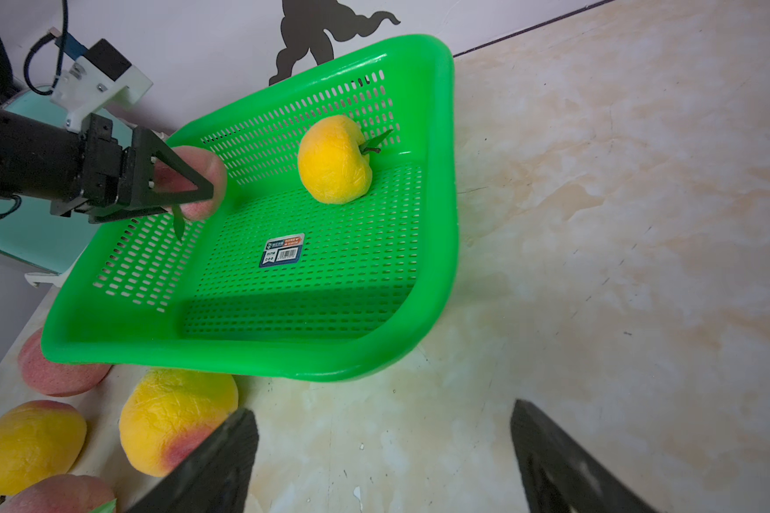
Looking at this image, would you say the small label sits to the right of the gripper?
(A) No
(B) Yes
A
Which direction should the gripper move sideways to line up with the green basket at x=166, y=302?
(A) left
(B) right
A
